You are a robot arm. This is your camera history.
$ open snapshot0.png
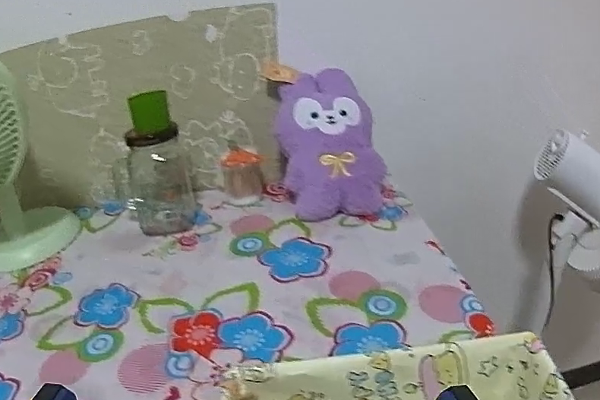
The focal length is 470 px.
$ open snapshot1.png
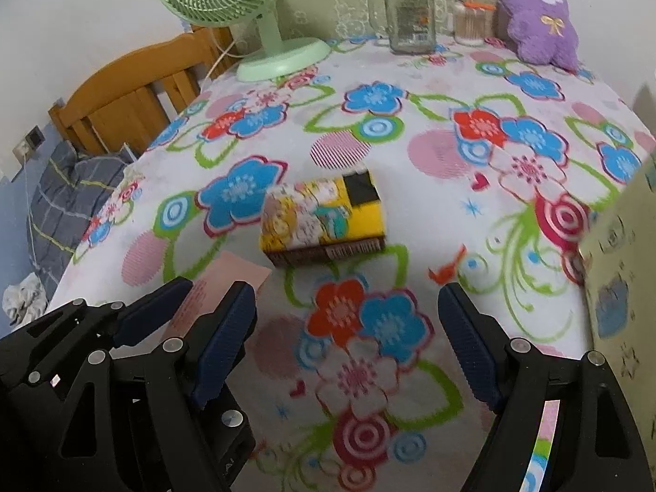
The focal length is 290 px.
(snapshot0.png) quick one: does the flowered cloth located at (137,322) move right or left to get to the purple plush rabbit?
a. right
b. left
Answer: a. right
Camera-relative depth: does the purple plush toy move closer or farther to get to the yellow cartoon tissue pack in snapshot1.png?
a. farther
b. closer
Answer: b. closer
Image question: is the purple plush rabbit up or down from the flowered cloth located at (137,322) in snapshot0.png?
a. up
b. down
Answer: a. up
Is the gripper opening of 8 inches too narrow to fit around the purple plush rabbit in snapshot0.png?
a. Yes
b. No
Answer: b. No
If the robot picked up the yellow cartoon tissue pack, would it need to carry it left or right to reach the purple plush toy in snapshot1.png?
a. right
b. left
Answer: a. right
